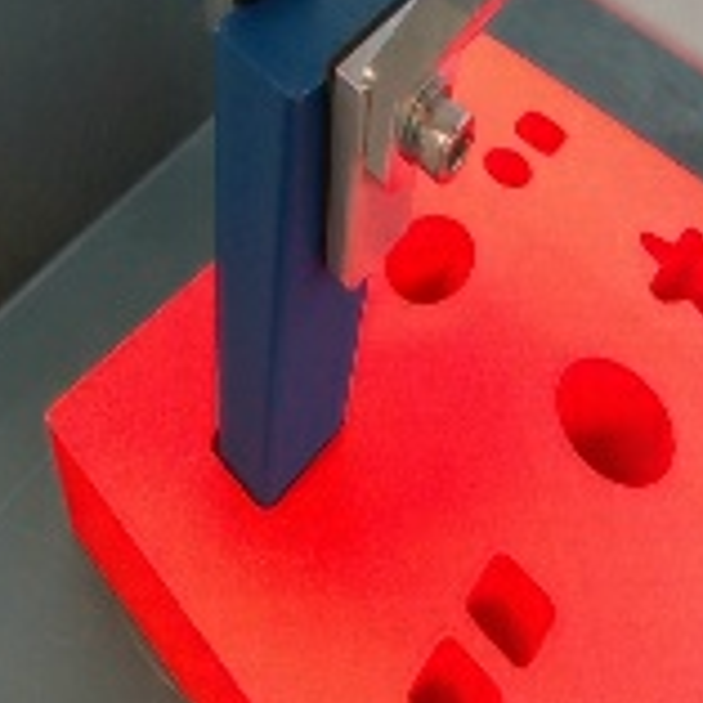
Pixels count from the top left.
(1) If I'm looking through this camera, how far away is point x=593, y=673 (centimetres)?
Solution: approximately 17.6 cm
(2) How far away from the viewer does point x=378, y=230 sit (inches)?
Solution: approximately 5.3 in
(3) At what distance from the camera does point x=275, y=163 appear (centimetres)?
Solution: approximately 11.9 cm
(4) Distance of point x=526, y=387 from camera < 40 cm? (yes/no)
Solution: yes
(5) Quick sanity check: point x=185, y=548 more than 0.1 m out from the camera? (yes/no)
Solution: yes
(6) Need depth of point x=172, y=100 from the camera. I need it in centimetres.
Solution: approximately 31.2 cm
